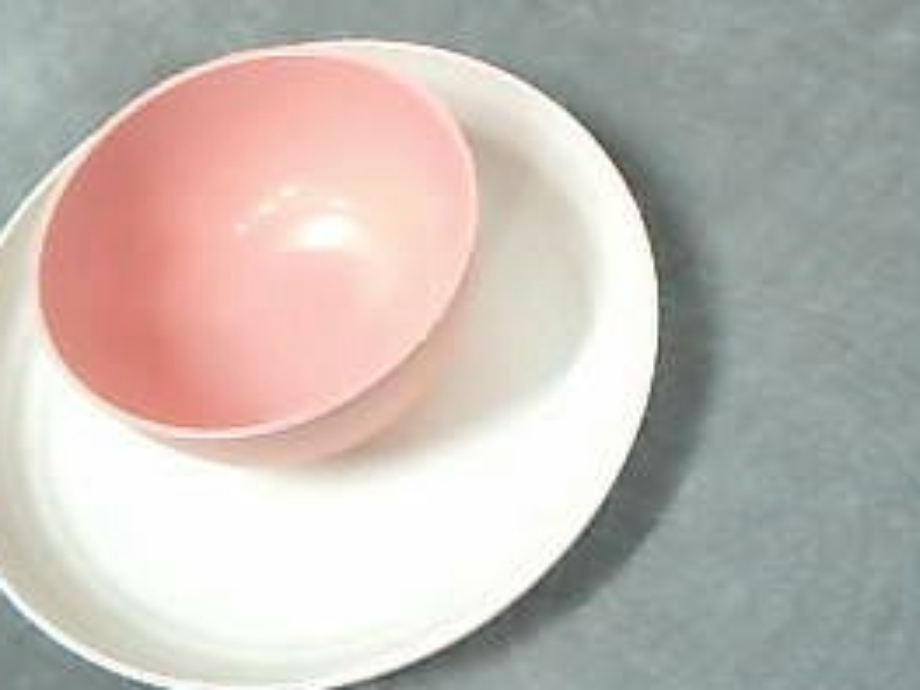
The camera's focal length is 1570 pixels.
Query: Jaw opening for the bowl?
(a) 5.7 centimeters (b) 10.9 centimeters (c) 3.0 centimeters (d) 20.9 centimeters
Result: b
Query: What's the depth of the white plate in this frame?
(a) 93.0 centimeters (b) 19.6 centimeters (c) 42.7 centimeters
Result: c
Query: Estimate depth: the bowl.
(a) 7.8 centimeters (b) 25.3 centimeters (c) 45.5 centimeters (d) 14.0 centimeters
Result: c
